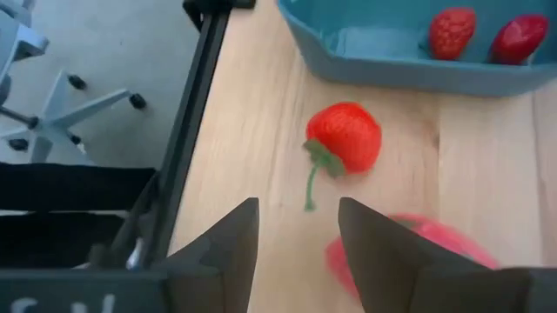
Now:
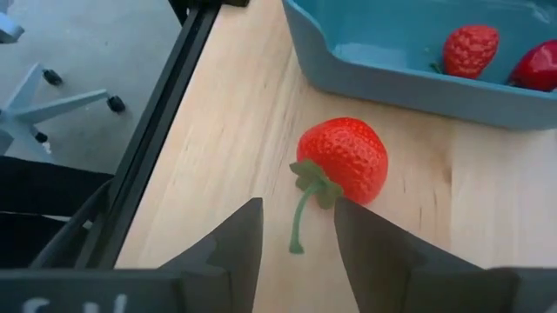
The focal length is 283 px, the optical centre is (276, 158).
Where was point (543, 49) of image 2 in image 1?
[513, 23]
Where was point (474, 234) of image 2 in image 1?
[459, 188]
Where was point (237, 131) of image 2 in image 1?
[256, 121]
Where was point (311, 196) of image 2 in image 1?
[319, 168]
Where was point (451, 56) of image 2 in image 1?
[435, 37]
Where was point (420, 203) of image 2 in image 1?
[413, 166]
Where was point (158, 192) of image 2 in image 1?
[198, 177]
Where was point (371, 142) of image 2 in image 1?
[366, 121]
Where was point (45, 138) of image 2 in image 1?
[79, 140]
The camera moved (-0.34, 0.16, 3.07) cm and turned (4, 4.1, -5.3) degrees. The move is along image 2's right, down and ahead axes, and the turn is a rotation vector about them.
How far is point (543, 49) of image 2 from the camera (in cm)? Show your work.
Same point in image 1: (513, 23)
Lens distortion: small
Corrected for the turn = (513, 23) rotated by (-4, -4.1, 5.3) degrees = (484, 73)
Parallax in x = 484 - 543 = -59 px
Pixels from centre = 484 - 276 = 208 px
Depth = (focal length · move right - pixels from centre · move ahead) / parallax = (283 · (-0.34) - 208 · 3.07) / (-59) = (-96.22 - 638.56) / (-59) = -734.78 / (-59) = 12.5 cm
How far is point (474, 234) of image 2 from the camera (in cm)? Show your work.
Same point in image 1: (459, 188)
Lens distortion: small
Corrected for the turn = (459, 188) rotated by (-4, -4.1, 5.3) degrees = (429, 222)
Parallax in x = 429 - 474 = -45 px
Pixels from centre = 429 - 276 = 153 px
Depth = (focal length · move right - pixels from centre · move ahead) / parallax = (283 · (-0.34) - 153 · 3.07) / (-45) = (-96.22 - 469.71) / (-45) = -565.93 / (-45) = 12.6 cm
